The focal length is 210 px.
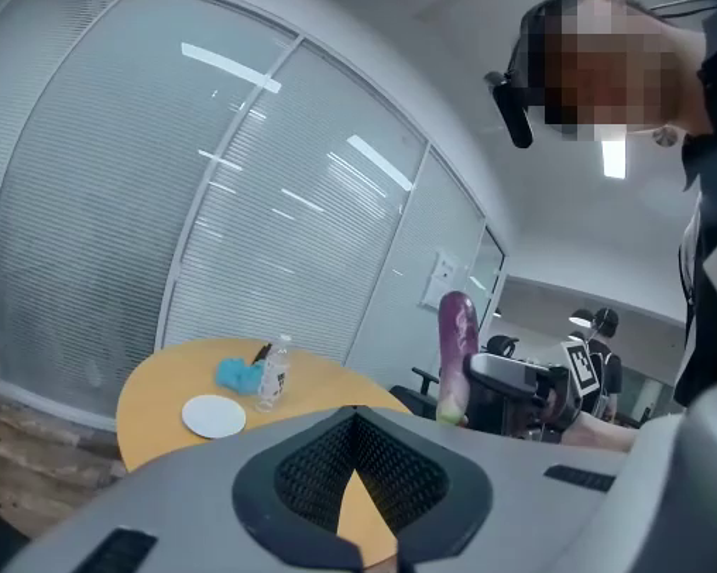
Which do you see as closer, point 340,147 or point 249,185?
point 249,185

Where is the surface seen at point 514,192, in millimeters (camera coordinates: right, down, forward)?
(2159, -1325, 2483)

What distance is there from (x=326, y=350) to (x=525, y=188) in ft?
11.302

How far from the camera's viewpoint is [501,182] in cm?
221.7

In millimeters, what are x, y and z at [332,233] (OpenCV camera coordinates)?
(-146, -300, 1181)

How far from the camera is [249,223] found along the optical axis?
0.931 metres

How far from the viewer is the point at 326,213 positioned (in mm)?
1139

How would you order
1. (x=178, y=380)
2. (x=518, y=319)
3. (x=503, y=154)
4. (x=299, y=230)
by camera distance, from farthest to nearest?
1. (x=518, y=319)
2. (x=503, y=154)
3. (x=299, y=230)
4. (x=178, y=380)

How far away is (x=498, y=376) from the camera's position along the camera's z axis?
0.171 metres

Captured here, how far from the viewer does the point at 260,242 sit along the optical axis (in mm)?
976

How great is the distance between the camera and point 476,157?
1.839 metres

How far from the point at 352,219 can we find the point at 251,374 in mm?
972

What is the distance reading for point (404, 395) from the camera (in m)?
1.315

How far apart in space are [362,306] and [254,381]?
893 mm

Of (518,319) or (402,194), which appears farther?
(518,319)

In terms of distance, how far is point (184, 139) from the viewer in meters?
0.681

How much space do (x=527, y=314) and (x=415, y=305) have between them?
9.087 feet

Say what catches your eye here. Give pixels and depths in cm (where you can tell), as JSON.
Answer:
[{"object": "crumpled blue cloth", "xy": [235, 374], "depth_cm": 58.1}, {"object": "round white plate", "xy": [212, 417], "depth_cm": 40.3}, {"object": "clear plastic bottle", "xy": [273, 374]}]
